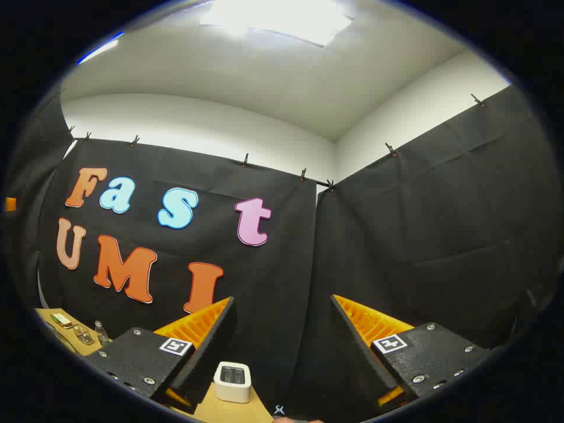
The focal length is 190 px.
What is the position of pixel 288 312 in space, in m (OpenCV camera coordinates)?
(0.031, 0.550, 0.780)

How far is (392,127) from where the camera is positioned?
4.719 ft

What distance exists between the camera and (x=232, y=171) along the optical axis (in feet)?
3.379

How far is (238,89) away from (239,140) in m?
0.812

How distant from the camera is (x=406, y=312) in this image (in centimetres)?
42.3

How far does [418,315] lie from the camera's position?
0.377m

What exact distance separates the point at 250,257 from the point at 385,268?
1.935ft

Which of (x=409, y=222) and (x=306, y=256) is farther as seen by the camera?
(x=306, y=256)

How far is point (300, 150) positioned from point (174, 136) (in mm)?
1556

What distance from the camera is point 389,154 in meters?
0.746

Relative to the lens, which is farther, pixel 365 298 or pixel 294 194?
pixel 294 194

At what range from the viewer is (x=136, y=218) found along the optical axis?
720mm

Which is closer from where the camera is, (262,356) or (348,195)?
(262,356)

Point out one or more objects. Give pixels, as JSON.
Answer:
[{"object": "white toaster", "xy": [232, 382]}]

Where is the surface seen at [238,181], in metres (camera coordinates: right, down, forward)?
(-0.241, -0.187, 1.007)

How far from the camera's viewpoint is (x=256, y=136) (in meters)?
2.098

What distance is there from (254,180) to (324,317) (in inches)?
35.38

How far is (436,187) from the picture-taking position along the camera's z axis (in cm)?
47.6
